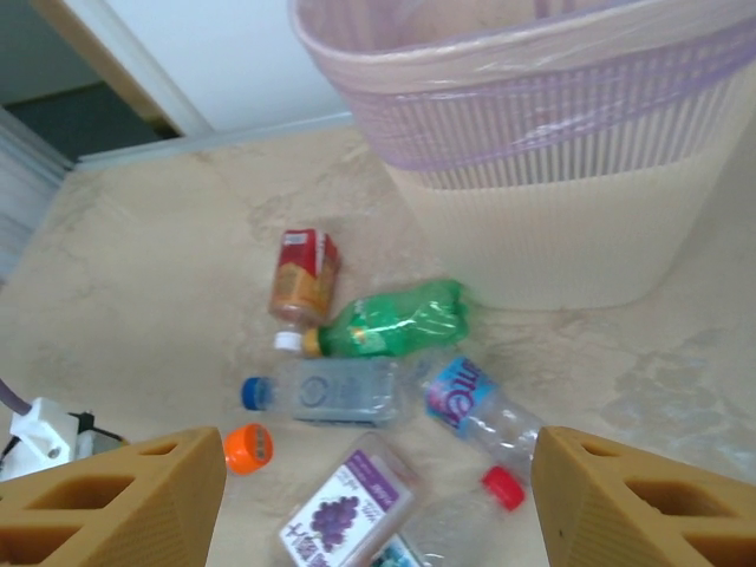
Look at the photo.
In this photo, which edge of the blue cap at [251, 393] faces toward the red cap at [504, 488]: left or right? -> Right
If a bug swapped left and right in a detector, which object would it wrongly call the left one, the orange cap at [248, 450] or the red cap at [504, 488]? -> The red cap
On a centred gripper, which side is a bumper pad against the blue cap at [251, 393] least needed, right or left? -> Right
